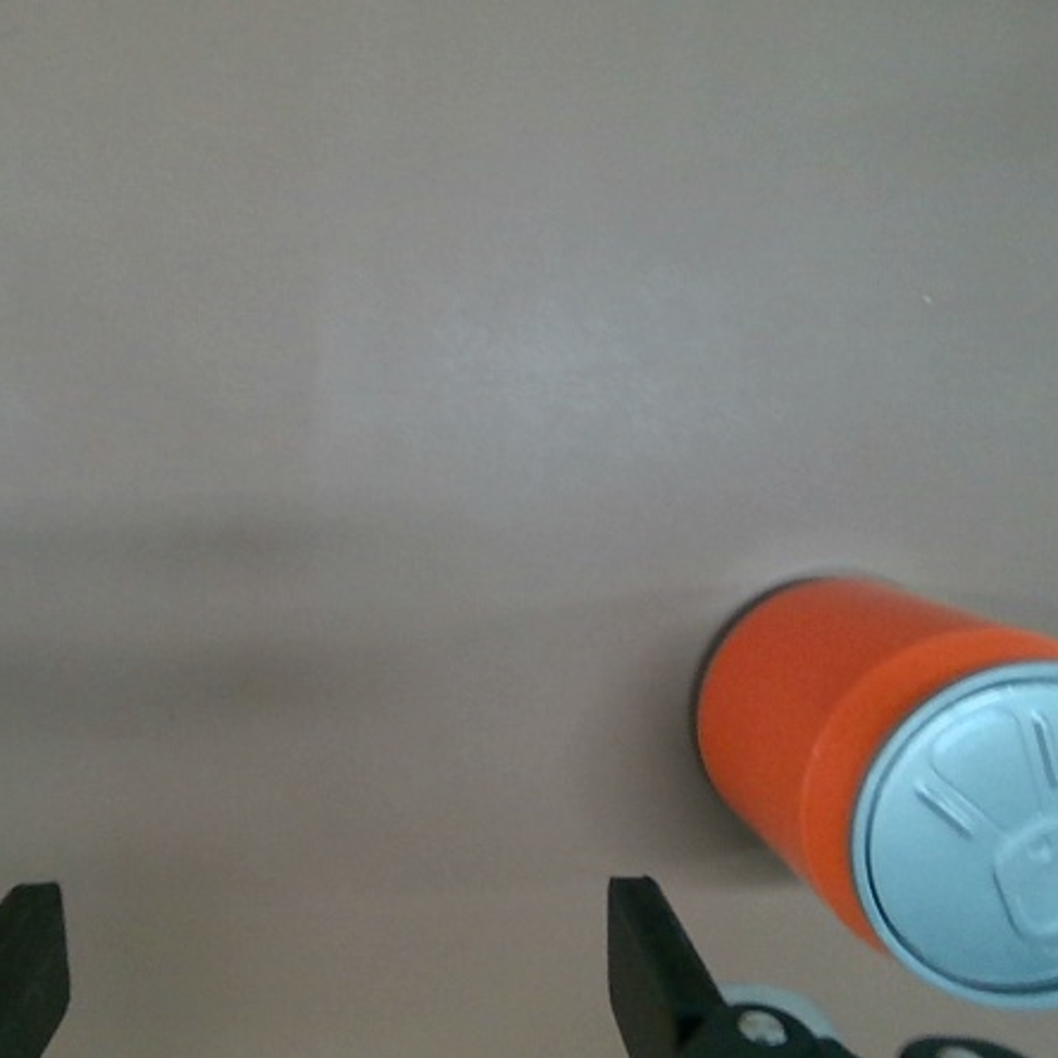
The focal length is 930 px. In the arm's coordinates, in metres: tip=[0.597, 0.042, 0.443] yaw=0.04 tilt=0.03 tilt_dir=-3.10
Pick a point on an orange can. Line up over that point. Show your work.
Orange can: at (947, 766)
Spot straight below the gripper: (394, 569)
Gap right in the picture: about 0.253 m
Gap up in the picture: about -0.067 m
Picture right, in the arm's axes = (cos(yaw), sin(yaw)) = (cos(0.04), sin(0.04)) = (0.999, 0.040)
Picture up, in the arm's axes = (-sin(yaw), cos(yaw)) = (-0.040, 0.999)
Move = gap right * picture right + gap up * picture up = 0.253 * (0.999, 0.040) + (-0.067) * (-0.040, 0.999) = (0.255, -0.057) m
Goal = tip + move = (0.597, 0.042) + (0.255, -0.057) = (0.852, -0.015) m
Length of the move = sqrt(0.255^2 + (-0.057)^2) = 0.261 m
Already lined up (within 0.02 m)? 0.261 >= 0.02, so no
